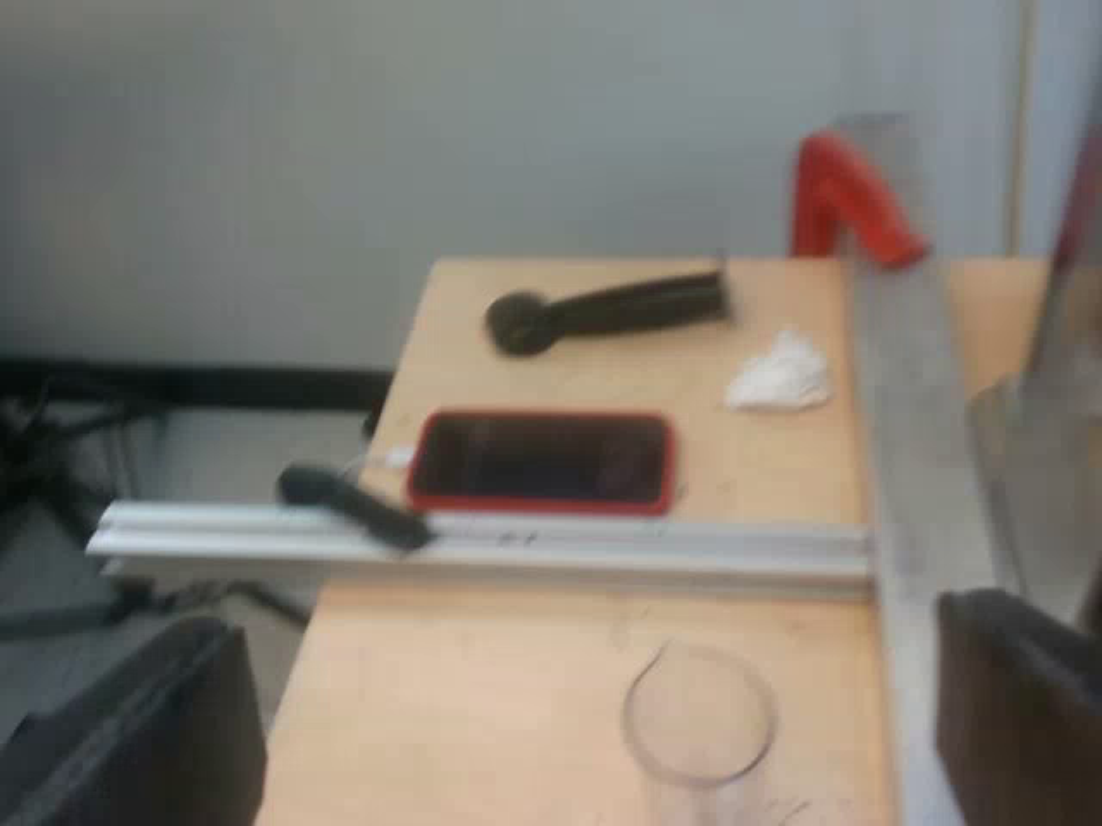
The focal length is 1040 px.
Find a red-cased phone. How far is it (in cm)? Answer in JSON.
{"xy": [543, 460], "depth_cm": 58.9}
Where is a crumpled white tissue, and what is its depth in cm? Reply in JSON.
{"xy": [779, 374], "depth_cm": 61.3}
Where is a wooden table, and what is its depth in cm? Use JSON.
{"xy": [500, 740], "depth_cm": 48.7}
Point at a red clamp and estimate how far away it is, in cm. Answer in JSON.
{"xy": [853, 198], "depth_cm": 64.7}
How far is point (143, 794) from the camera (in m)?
0.094
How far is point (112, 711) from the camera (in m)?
0.094
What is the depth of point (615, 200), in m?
1.161
